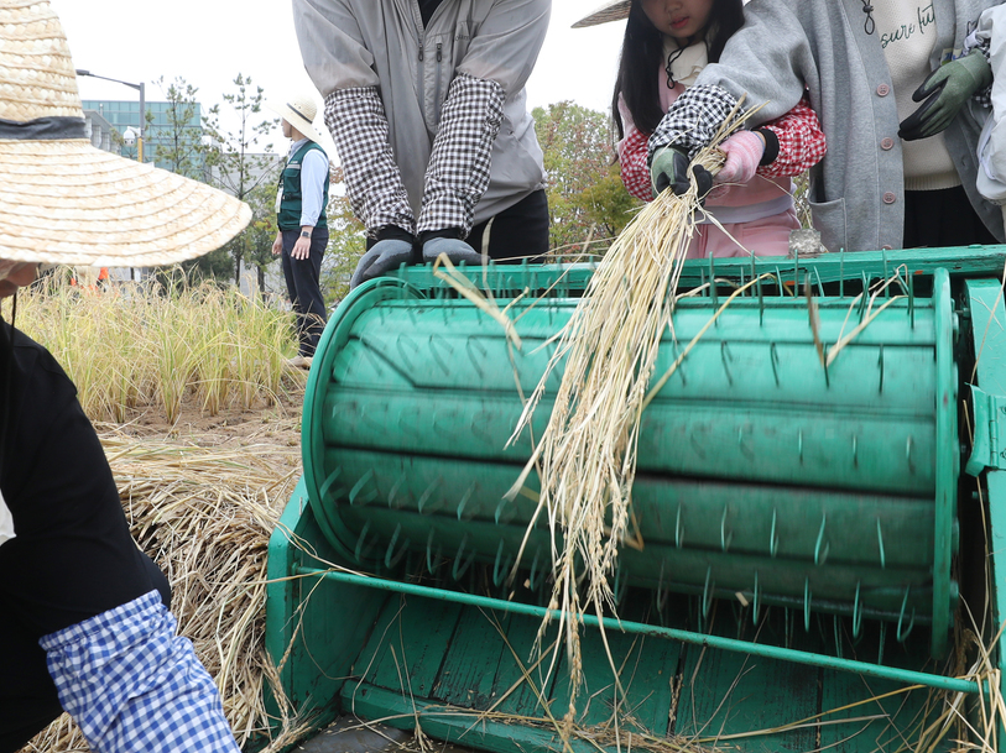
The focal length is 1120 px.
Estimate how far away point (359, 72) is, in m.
1.812
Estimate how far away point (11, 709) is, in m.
1.178
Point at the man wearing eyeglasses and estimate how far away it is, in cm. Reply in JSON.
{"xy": [434, 29], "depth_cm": 184.2}
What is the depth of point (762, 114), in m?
1.609
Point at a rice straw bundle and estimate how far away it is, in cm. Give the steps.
Location: (609, 404)
Edge pixels: (568, 726), (739, 104)
Size in pixels = sqrt((739 - 568)^2 + (726 - 104)^2) = 645 px
Actual size: about 70.9 cm
Distance = focal length * actual size / size in pixels = 1120 * 70.9 / 645 = 123.1 cm
